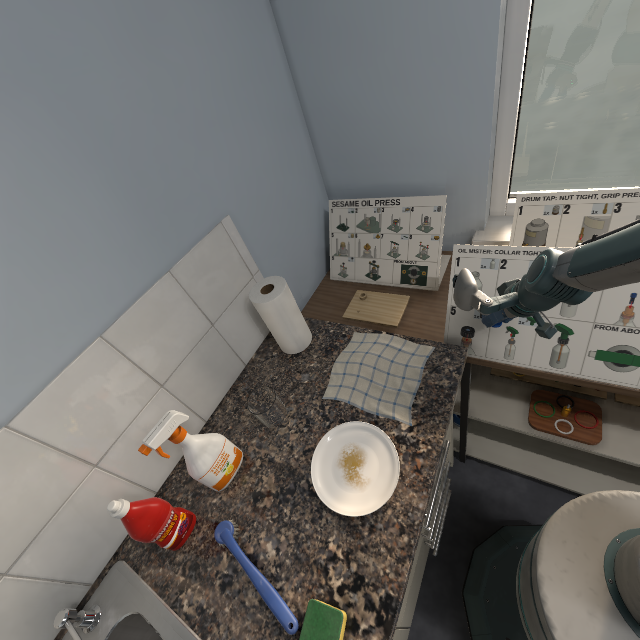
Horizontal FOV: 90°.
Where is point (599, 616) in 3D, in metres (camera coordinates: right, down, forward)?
(0.410, 0.435, 0.468)

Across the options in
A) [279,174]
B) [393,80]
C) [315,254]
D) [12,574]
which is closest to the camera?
[12,574]

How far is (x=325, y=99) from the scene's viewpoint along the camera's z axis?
1011mm

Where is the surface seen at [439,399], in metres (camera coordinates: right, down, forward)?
(0.287, 0.191, 0.764)

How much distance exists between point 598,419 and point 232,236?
4.097 ft

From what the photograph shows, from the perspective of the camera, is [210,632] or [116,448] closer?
[210,632]

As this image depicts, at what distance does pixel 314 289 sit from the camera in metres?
1.312

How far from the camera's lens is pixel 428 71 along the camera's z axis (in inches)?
33.10

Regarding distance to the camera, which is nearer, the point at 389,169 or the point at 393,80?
the point at 393,80

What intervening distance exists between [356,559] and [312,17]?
1.308 m

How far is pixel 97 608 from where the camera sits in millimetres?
674

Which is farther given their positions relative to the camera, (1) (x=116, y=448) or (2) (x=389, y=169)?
(2) (x=389, y=169)

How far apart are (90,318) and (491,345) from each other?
933 millimetres

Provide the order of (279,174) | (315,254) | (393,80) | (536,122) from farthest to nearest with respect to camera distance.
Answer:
(536,122), (315,254), (279,174), (393,80)

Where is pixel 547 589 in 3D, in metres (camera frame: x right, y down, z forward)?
(0.358, 0.424, 0.501)

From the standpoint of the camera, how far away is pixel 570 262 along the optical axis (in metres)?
0.443

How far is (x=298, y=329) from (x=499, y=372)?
0.801m

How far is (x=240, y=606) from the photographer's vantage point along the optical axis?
609 millimetres

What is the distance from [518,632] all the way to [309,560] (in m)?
0.834

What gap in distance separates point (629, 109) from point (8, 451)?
3201 mm

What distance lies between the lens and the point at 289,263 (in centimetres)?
114.4

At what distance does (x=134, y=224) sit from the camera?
2.213 ft

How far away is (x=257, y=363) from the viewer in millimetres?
1021
